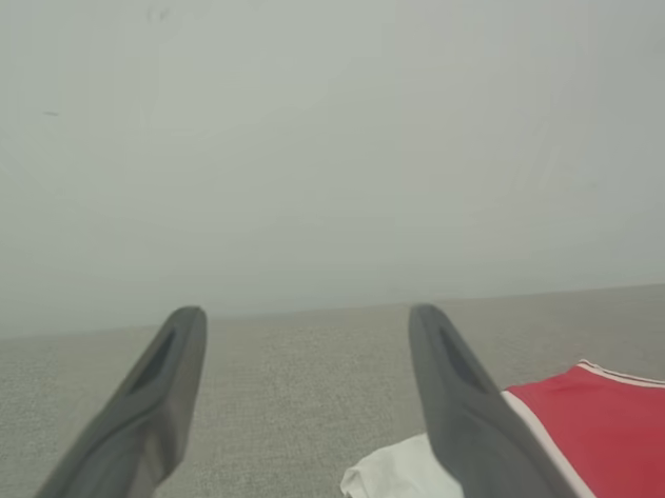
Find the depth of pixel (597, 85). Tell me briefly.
Seen from the camera, pixel (597, 85) lies at a depth of 63.5 centimeters.
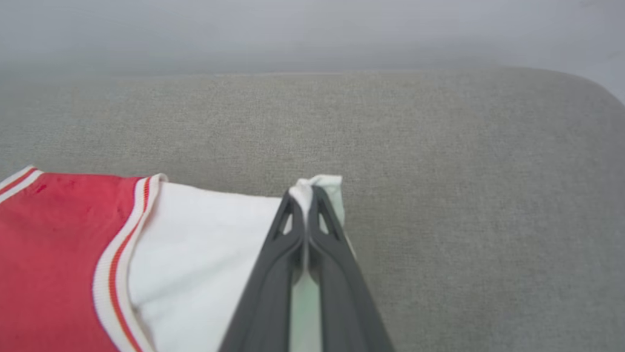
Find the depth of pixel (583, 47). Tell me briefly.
Seen from the camera, pixel (583, 47) lies at a depth of 40.9 centimeters.
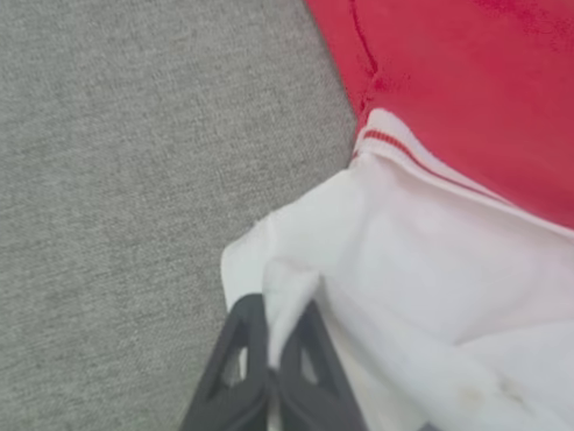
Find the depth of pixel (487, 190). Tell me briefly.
Seen from the camera, pixel (487, 190) lies at a depth of 16.2 centimeters.
